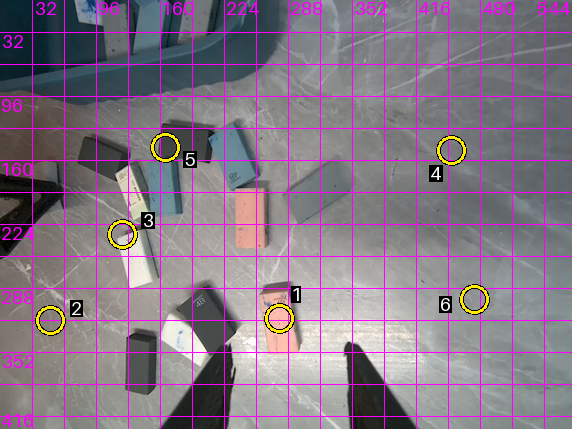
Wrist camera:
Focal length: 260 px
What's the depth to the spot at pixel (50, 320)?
263 mm
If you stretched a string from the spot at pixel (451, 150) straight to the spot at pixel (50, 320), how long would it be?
392 mm
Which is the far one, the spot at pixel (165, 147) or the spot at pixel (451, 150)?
the spot at pixel (165, 147)
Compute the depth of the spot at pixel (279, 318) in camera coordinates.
198 mm
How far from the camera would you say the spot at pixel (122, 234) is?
241 mm
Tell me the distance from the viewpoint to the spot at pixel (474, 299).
175 mm
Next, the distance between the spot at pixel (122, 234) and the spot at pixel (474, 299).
294 mm
